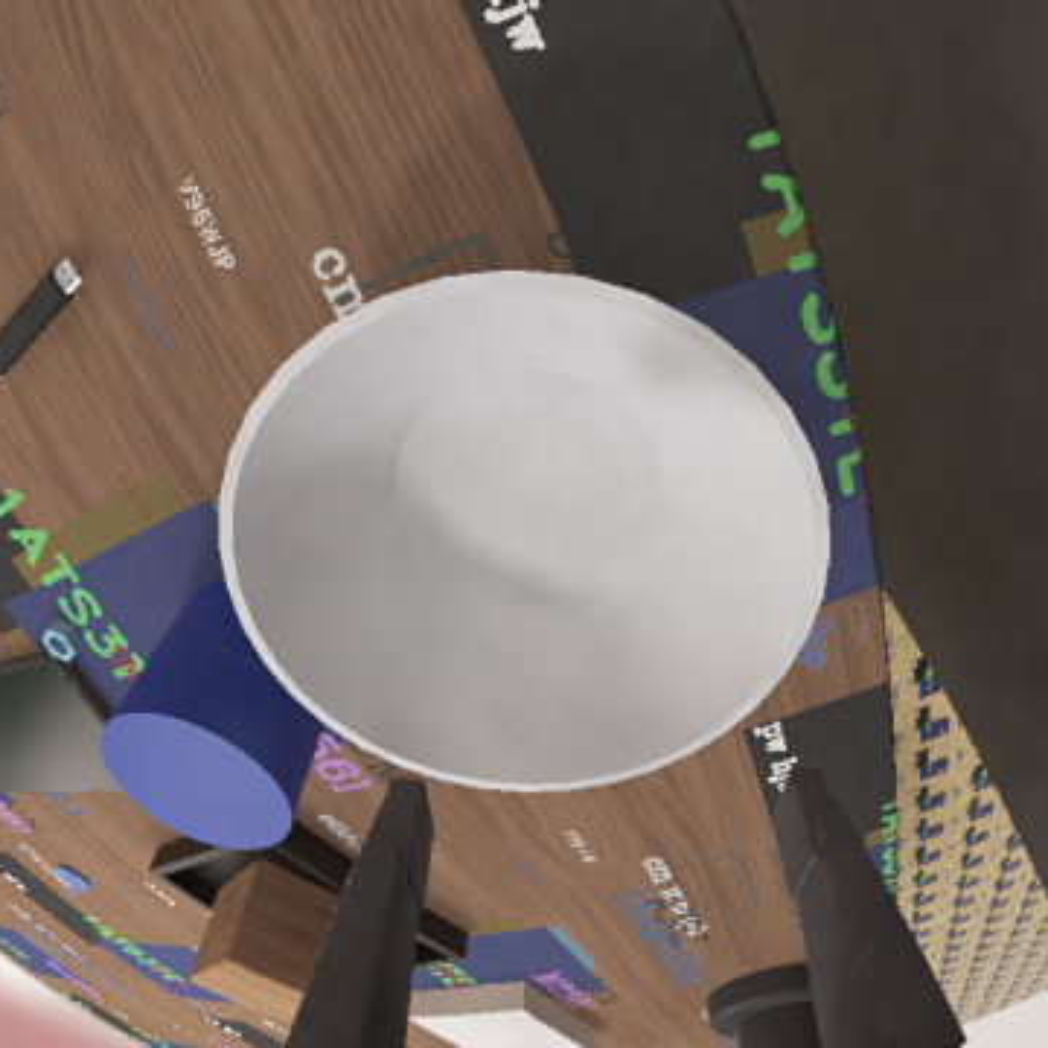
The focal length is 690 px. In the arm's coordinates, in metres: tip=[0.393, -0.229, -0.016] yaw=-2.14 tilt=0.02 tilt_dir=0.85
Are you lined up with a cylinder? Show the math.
Cylinder: at (211, 732)
Going straight down, the gripper lands at: (593, 566)
Gap right in the picture ≈ -0.089 m
Gap up in the picture ≈ -0.013 m
Picture right, in the arm's axes = (cos(yaw), sin(yaw)) = (cos(-2.14), sin(-2.14)) = (-0.539, -0.842)
Picture up, in the arm's axes = (-sin(yaw), cos(yaw)) = (0.842, -0.539)
Move = gap right × picture right + gap up × picture up = -0.089 × (-0.539, -0.842) + (-0.013) × (0.842, -0.539) = (0.037, 0.082) m
New position = tip + move = (0.393, -0.229) + (0.037, 0.082) = (0.430, -0.147) m
Length of the move = √(0.037² + 0.082²) = 0.090 m
Lined up (within 0.02 m)? 0.090 ≥ 0.02, so no
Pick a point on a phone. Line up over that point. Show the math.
Phone: at (18, 723)
Going straight down, the gripper lands at: (593, 566)
Gap right in the picture ≈ -0.238 m
Gap up in the picture ≈ -0.086 m
Picture right, in the arm's axes = (cos(yaw), sin(yaw)) = (cos(-2.14), sin(-2.14)) = (-0.539, -0.842)
Picture up, in the arm's axes = (-sin(yaw), cos(yaw)) = (0.842, -0.539)
Move = gap right × picture right + gap up × picture up = -0.238 × (-0.539, -0.842) + (-0.086) × (0.842, -0.539) = (0.056, 0.247) m
New position = tip + move = (0.393, -0.229) + (0.056, 0.247) = (0.449, 0.018) m
Length of the move = √(0.056² + 0.247²) = 0.253 m
Lined up before moving (within 0.02 m)? 0.253 ≥ 0.02, so no
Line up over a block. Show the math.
Block: at (263, 938)
Going straight down, the gripper lands at: (593, 566)
Gap right in the picture ≈ -0.131 m
Gap up in the picture ≈ -0.170 m
Picture right, in the arm's axes = (cos(yaw), sin(yaw)) = (cos(-2.14), sin(-2.14)) = (-0.539, -0.842)
Picture up, in the arm's axes = (-sin(yaw), cos(yaw)) = (0.842, -0.539)
Move = gap right × picture right + gap up × picture up = -0.131 × (-0.539, -0.842) + (-0.170) × (0.842, -0.539) = (-0.073, 0.202) m
New position = tip + move = (0.393, -0.229) + (-0.073, 0.202) = (0.320, -0.027) m
Length of the move = √((-0.073)² + 0.202²) = 0.215 m
Lined up before moving (within 0.02 m)? 0.215 ≥ 0.02, so no
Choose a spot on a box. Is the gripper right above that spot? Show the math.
Box: at (499, 1017)
Going straight down, the gripper lands at: (593, 566)
Gap right in the picture ≈ -0.040 m
Gap up in the picture ≈ -0.303 m
Picture right, in the arm's axes = (cos(yaw), sin(yaw)) = (cos(-2.14), sin(-2.14)) = (-0.539, -0.842)
Picture up, in the arm's axes = (-sin(yaw), cos(yaw)) = (0.842, -0.539)
Move = gap right × picture right + gap up × picture up = -0.040 × (-0.539, -0.842) + (-0.303) × (0.842, -0.539) = (-0.234, 0.197) m
New position = tip + move = (0.393, -0.229) + (-0.234, 0.197) = (0.159, -0.032) m
Length of the move = √((-0.234)² + 0.197²) = 0.306 m
Lined up (within 0.02 m)? 0.306 ≥ 0.02, so no
